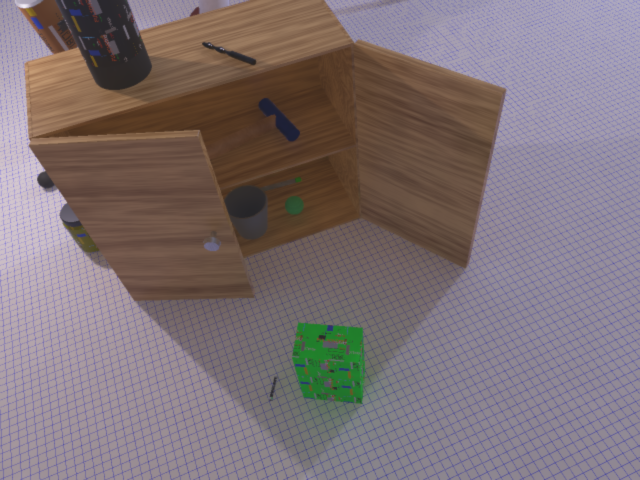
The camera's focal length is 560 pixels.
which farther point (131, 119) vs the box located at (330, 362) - point (131, 119)
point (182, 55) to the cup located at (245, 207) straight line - 38 centimeters
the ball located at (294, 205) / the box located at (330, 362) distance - 43 centimeters
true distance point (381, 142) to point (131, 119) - 46 centimeters
